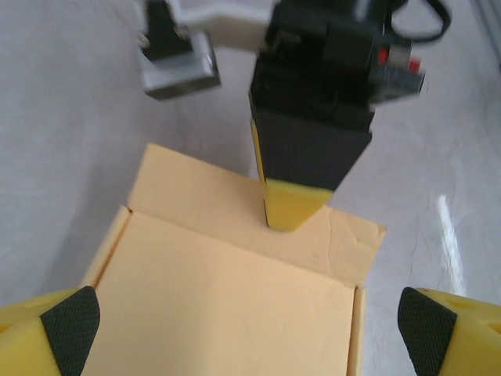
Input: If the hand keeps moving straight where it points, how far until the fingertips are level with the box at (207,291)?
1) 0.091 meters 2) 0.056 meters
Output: 2
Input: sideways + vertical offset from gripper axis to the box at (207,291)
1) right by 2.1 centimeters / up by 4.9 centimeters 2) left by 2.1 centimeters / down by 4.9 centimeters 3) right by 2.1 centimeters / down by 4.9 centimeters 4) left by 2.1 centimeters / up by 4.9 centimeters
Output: 2
